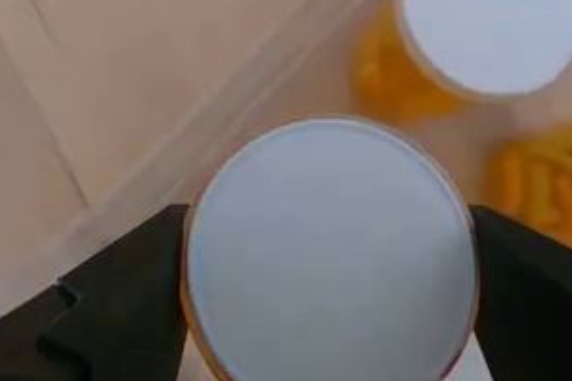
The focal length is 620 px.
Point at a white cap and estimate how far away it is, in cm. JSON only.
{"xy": [331, 282], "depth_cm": 8.9}
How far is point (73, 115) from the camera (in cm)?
20.0
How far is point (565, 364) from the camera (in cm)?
7.5
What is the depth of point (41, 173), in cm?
19.7
